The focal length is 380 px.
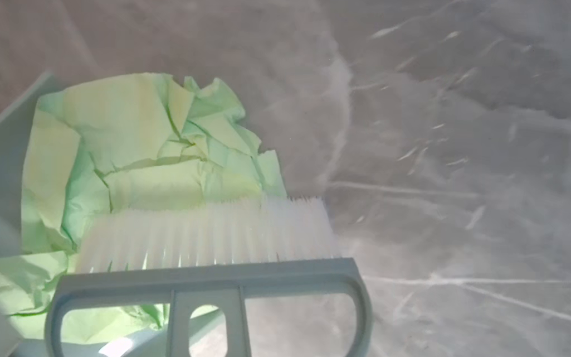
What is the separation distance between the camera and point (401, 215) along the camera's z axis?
18.1 cm

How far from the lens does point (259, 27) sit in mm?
170

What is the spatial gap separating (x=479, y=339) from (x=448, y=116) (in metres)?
0.095

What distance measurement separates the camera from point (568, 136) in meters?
0.188

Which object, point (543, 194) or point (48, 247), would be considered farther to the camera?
point (543, 194)

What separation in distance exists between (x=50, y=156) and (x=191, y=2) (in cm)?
9.0

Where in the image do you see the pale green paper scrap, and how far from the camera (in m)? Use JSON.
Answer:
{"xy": [151, 142], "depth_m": 0.161}

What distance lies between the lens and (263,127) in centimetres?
17.2

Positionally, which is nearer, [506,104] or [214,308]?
[214,308]

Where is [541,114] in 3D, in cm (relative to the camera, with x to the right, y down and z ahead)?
(10.5, -2.5, 18.6)

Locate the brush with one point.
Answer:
[210, 239]

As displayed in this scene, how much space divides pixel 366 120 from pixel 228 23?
0.073m

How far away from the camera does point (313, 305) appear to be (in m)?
0.178

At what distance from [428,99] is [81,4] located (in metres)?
0.160

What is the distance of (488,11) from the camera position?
18.1 centimetres

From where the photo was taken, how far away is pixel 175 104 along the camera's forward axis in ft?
0.538

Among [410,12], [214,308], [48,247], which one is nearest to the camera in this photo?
[214,308]

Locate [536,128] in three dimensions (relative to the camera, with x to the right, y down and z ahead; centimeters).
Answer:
(10.4, -1.9, 18.6)

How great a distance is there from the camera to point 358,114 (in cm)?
17.7
